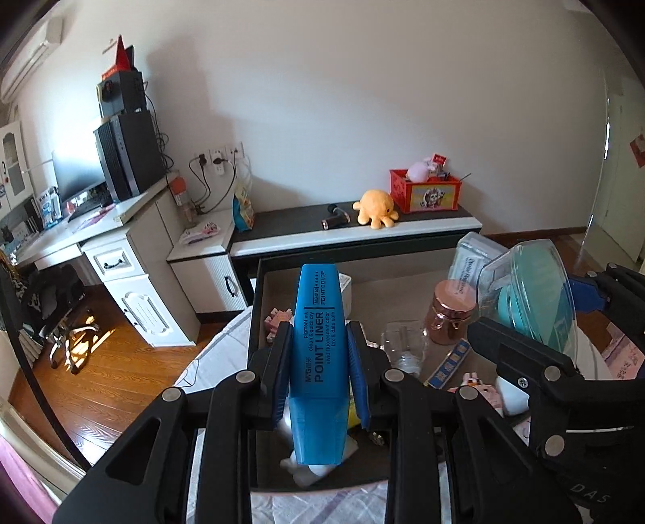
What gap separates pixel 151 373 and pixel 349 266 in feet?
4.003

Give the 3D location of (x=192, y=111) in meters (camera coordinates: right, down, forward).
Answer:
(-0.599, -0.745, 0.919)

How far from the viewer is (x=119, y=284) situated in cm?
80.7

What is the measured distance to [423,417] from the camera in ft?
0.185

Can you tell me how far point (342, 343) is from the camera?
106 millimetres

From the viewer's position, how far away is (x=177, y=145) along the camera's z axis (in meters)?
1.005

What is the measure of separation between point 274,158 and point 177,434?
1.229 metres

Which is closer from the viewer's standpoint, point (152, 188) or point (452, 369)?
point (452, 369)

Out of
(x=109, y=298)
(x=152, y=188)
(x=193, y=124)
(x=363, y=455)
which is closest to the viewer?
(x=363, y=455)

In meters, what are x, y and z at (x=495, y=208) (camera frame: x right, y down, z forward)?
(1.262, -0.402, 1.394)

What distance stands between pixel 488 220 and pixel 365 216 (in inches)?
43.05

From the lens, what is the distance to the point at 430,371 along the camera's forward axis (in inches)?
7.92

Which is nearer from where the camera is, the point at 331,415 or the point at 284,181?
the point at 331,415

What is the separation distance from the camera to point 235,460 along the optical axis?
43 millimetres

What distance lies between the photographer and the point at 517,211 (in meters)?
1.414

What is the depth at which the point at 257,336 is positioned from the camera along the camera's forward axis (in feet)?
0.689

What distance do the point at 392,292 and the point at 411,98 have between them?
1.184 m
